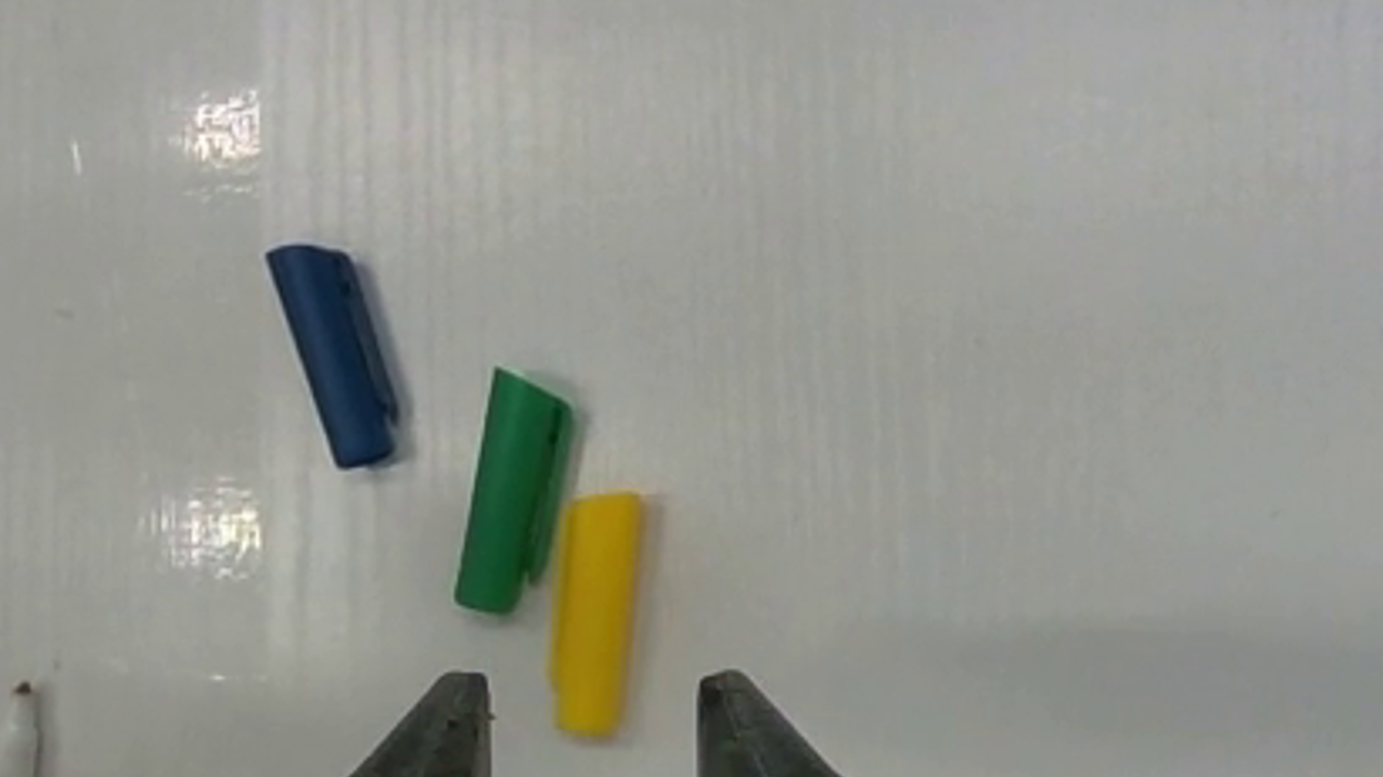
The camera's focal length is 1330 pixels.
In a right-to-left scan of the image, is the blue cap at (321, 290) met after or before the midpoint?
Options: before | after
after
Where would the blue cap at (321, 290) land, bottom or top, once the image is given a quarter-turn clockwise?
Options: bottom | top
top
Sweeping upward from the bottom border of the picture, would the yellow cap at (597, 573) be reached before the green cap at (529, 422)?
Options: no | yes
yes
